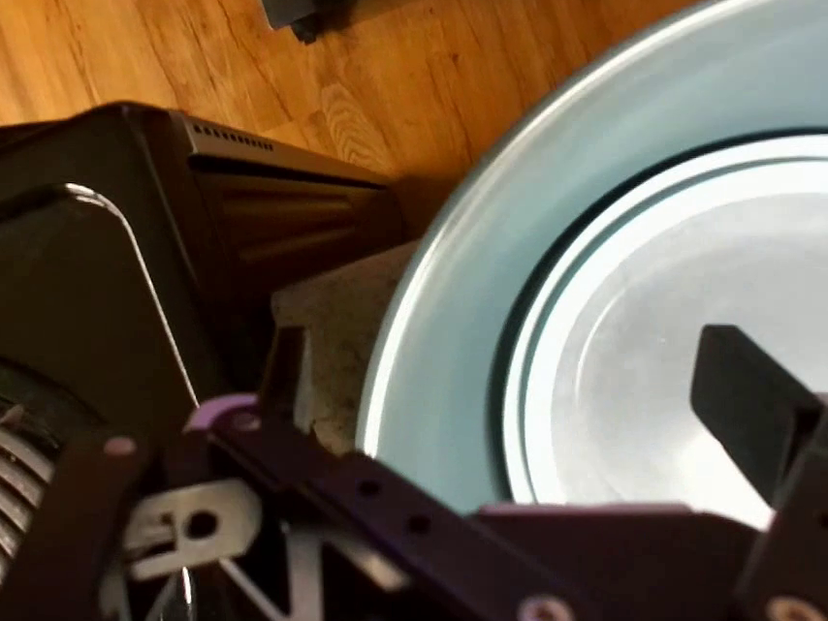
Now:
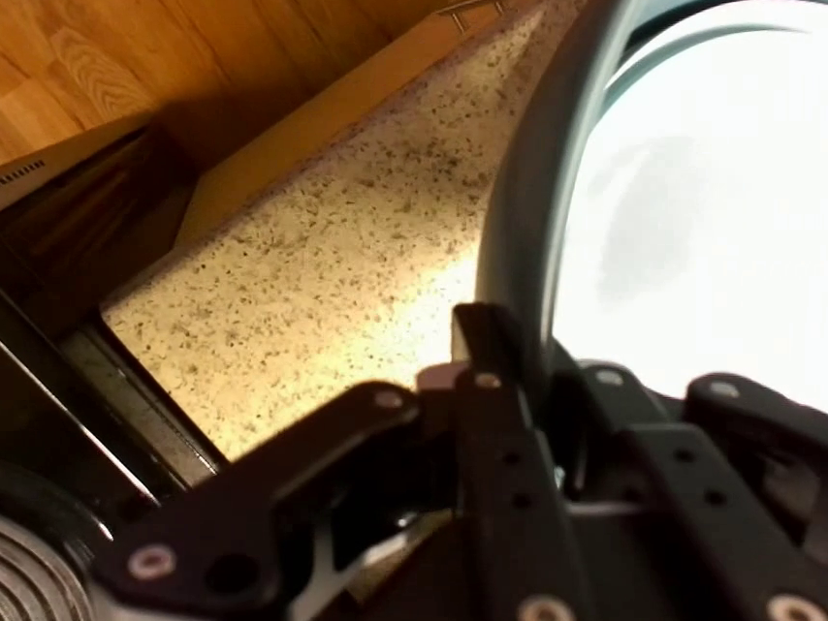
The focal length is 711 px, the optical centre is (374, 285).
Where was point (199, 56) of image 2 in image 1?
[451, 139]
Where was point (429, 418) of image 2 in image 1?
on the gripper
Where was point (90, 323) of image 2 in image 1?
[255, 306]
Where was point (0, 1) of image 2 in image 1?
[291, 46]
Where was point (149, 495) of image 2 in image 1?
hidden
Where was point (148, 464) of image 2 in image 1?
hidden
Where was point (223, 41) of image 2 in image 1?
[480, 129]
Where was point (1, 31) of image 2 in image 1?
[282, 74]
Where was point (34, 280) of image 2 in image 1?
[214, 233]
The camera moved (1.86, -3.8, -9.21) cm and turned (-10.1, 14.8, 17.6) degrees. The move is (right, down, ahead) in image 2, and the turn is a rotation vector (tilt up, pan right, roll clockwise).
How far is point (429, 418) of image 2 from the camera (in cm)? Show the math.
In image 1: it moves with the camera, so can't triangulate
Estimated depth ≈ 12.6 cm
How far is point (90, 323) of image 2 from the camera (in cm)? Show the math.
In image 1: (255, 306)
Lens distortion: small
With the camera's turn undone = (255, 306) rotated by (10.1, -14.8, -17.6) degrees = (48, 246)
Shift in y = 246 - 323 = -77 px
Pixels from centre = 246 - 285 = -39 px
Depth = (focal length · move down - pixels from centre · move ahead) / shift = (711 · (-3.8) - (-39) · (-9.21)) / (-77) = (-2701.8 - 359.19) / (-77) = -3060.99 / (-77) = 39.8 cm
